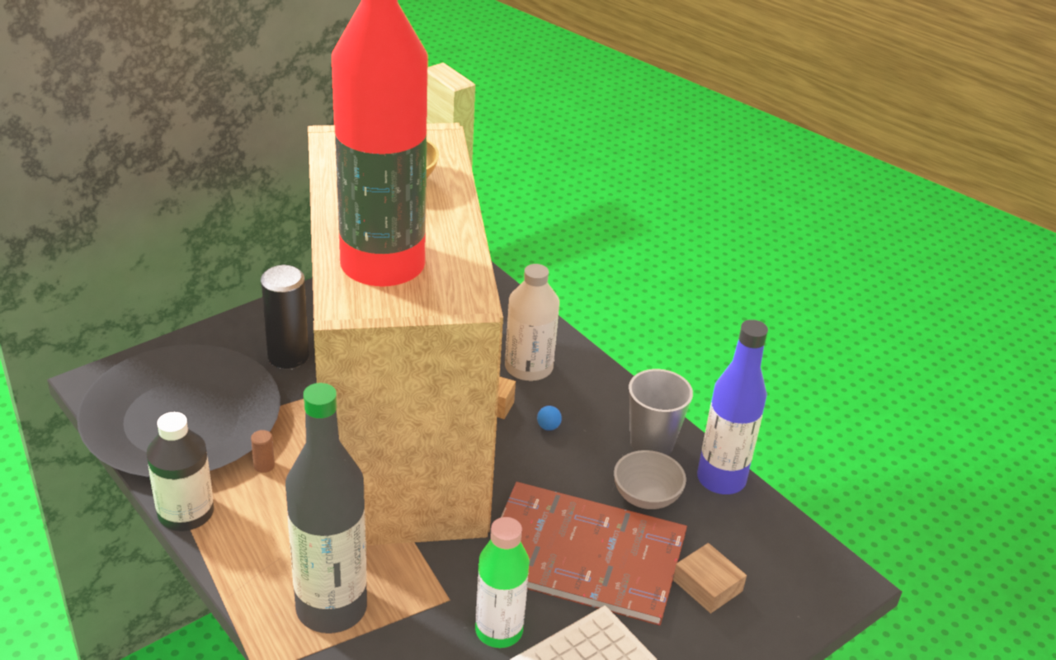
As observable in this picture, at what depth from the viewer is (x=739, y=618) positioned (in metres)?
1.385

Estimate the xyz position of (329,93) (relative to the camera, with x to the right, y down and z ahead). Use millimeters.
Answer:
(-287, -342, 1853)

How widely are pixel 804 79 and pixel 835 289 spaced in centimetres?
83.8

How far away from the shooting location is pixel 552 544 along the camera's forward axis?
143.4 centimetres

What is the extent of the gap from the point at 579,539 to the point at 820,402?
5.042ft

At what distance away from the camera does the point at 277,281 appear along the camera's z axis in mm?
1581

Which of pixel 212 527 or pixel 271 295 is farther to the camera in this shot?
pixel 271 295

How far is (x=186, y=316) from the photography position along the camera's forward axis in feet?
6.246

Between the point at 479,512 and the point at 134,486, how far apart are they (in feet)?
1.335

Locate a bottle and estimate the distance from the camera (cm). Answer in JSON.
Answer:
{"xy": [180, 475], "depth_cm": 137.9}

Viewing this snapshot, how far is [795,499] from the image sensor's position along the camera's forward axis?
8.585 feet

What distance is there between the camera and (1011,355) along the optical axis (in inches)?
119.37

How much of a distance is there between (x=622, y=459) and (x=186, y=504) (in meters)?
0.503

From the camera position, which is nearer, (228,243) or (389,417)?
(389,417)

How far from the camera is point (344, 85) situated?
1.162 metres

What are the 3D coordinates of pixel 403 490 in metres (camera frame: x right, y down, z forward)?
(-0.134, 0.174, 1.385)

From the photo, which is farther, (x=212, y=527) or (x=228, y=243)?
(x=228, y=243)

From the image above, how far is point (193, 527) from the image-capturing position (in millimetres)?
1433
